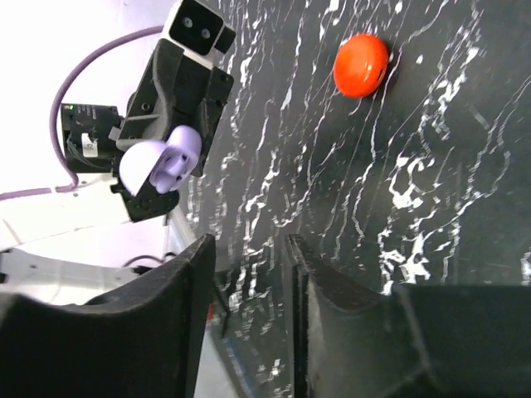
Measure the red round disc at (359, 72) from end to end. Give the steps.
True size ≈ 4.9 cm
Opposite edges: (355, 97), (366, 33)
Size in pixels = √((366 − 355)² + (97 − 33)²) = 65 px
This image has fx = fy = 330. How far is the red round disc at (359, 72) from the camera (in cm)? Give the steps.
Depth = focal length × true size ÷ size in pixels = 330 × 4.9 ÷ 65 = 24.9 cm
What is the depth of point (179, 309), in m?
0.082
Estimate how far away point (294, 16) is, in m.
0.361
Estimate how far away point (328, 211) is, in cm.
32.5
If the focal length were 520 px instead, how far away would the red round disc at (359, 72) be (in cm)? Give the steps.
Depth = focal length × true size ÷ size in pixels = 520 × 4.9 ÷ 65 = 39.2 cm
